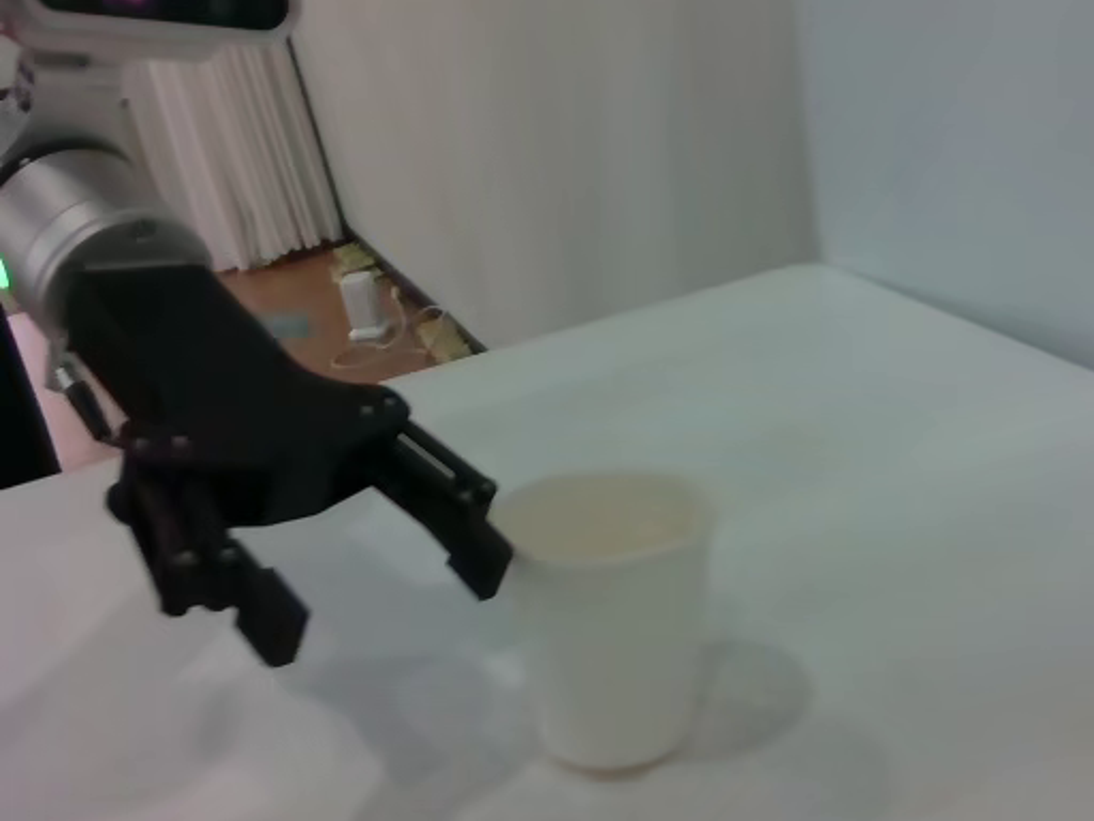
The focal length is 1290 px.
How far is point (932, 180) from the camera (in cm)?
71.7
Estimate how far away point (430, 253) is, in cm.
227.6
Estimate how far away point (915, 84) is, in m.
0.704
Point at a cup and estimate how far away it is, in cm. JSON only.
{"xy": [610, 565], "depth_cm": 36.9}
